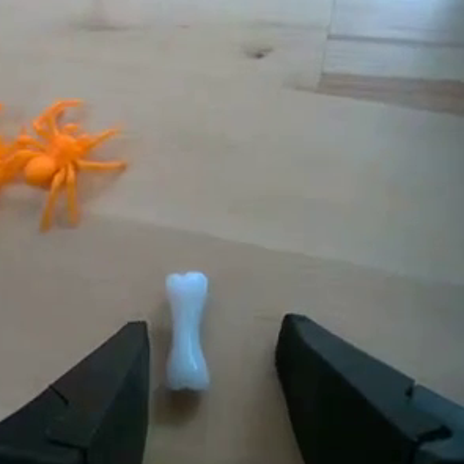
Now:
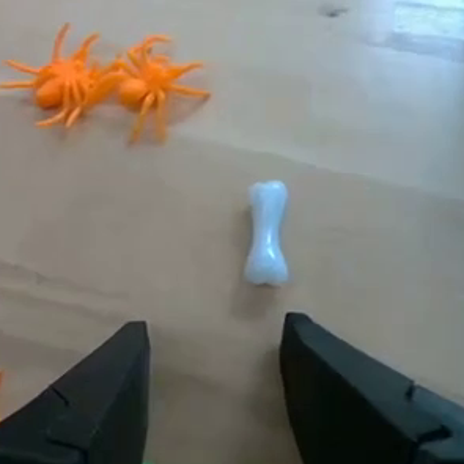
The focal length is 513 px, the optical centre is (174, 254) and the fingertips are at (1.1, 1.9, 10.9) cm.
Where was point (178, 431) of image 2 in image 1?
out of view
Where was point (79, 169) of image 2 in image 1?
out of view
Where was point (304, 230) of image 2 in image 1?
[229, 317]
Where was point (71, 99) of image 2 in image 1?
out of view
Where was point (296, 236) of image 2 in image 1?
[221, 326]
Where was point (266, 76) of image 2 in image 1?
[188, 137]
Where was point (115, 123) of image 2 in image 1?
[26, 205]
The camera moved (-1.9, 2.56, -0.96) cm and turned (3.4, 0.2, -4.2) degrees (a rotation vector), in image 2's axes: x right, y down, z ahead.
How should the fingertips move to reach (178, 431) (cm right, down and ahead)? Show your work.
In image 1: out of view, so can't triangulate
Depth by eye ≈ 9.8 cm
Right of the camera = (x − centre x) × depth / focal length = (178 − 174) × 9.8 / 513 = 0.1 cm
Down from the camera = (y − centre y) × depth / focal length = (431 − 254) × 9.8 / 513 = 3.4 cm
From the fingertips = (right, down, depth) − fingertips = (0.1, 3.4, 9.8) − (1.1, 1.9, 10.9) = (-1.0, 1.5, -1.1) cm
Between the fingers? maybe
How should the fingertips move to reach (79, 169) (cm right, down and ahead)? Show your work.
In image 1: out of view, so can't triangulate
Depth by eye ≈ 12.2 cm
Right of the camera = (x − centre x) × depth / focal length = (79 − 174) × 12.2 / 513 = -2.3 cm
Down from the camera = (y − centre y) × depth / focal length = (169 − 254) × 12.2 / 513 = -2.0 cm
From the fingertips = (right, down, depth) − fingertips = (-2.3, -2.0, 12.2) − (1.1, 1.9, 10.9) = (-3.4, -3.9, 1.3) cm
Between the fingers? no
